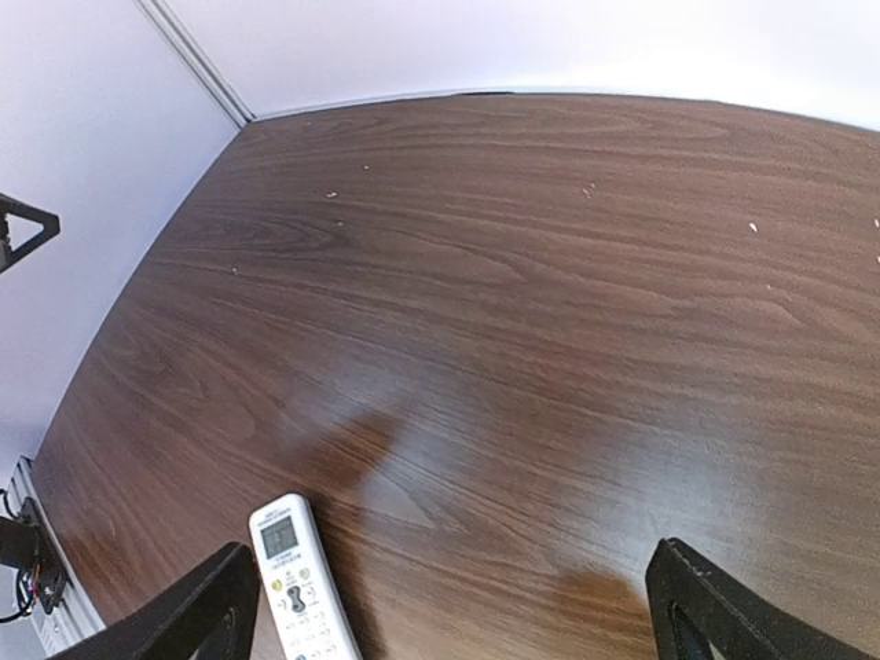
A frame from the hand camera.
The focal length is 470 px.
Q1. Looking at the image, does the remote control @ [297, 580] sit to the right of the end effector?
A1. no

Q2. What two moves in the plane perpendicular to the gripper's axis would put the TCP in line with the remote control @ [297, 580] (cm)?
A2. left: 9.7 cm and down: 16.5 cm

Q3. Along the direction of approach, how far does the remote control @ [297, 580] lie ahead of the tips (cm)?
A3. 10.9 cm

